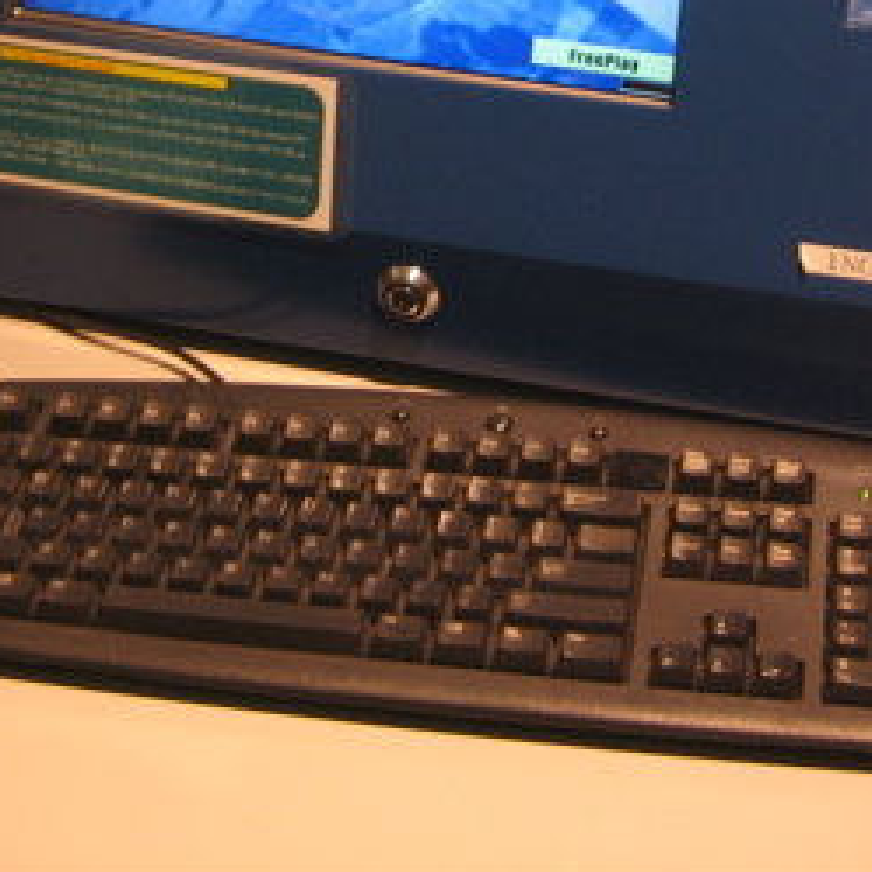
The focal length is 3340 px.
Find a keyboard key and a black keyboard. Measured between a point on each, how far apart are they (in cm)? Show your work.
Keyboard key: at (232, 621), depth: about 129.9 cm
Black keyboard: at (495, 572), depth: about 131.2 cm
Gap across the image: about 10.4 cm
Depth gap = 131.2 - 129.9 = 1.3 cm
Distance = sqrt(gap across the image^2 + depth gap^2) = sqrt(10.4^2 + 1.3^2) = 10.5 cm
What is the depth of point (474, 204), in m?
1.415
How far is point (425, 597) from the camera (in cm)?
130.2
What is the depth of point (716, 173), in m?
1.387
